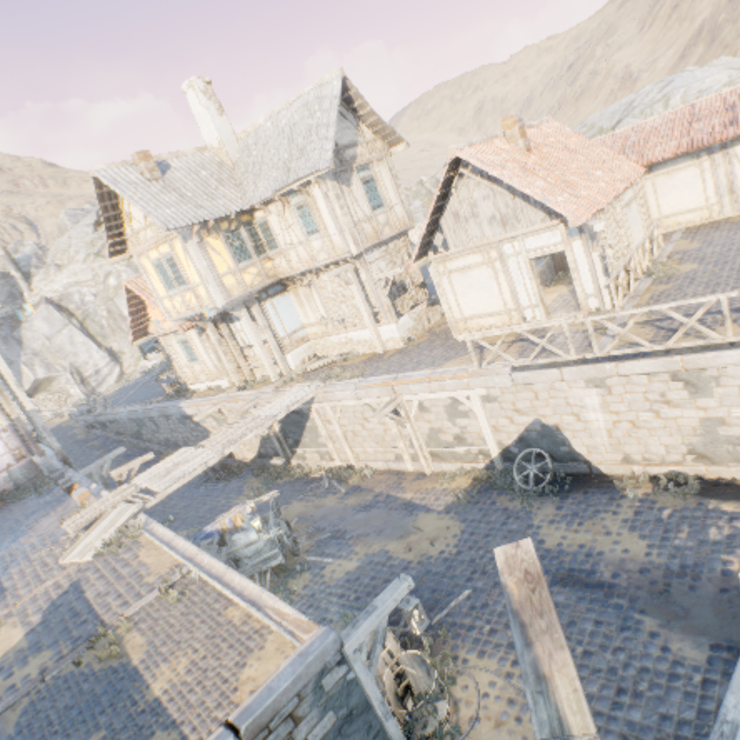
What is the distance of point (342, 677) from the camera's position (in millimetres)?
7969

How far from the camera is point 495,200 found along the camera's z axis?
15885 millimetres

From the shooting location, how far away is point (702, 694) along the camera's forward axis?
7819mm

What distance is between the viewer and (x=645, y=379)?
1195 centimetres

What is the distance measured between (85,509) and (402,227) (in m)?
14.9

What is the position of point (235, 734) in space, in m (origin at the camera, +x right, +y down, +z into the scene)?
(-1.65, 4.61, 6.95)

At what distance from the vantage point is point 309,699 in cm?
763

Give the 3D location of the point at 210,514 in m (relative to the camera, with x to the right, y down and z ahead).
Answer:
(-6.20, 5.76, 22.11)

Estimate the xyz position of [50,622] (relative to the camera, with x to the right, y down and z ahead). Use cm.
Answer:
(-651, 523, 1181)

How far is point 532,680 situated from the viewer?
97.4 inches

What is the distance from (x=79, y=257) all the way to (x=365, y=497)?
5259cm

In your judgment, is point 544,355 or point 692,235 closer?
point 544,355

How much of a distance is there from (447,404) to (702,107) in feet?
55.5

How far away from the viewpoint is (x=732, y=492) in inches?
443

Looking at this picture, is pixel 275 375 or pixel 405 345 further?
pixel 275 375

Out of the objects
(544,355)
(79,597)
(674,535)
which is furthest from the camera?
(544,355)

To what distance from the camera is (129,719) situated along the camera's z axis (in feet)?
26.6

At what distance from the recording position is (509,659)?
9955 mm

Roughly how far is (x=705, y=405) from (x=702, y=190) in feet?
43.0

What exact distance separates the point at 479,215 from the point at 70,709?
1504cm

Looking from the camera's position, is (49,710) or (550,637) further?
(49,710)

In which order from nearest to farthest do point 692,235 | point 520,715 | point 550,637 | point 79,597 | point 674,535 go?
point 550,637
point 520,715
point 674,535
point 79,597
point 692,235

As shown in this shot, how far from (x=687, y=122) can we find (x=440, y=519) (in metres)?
18.8
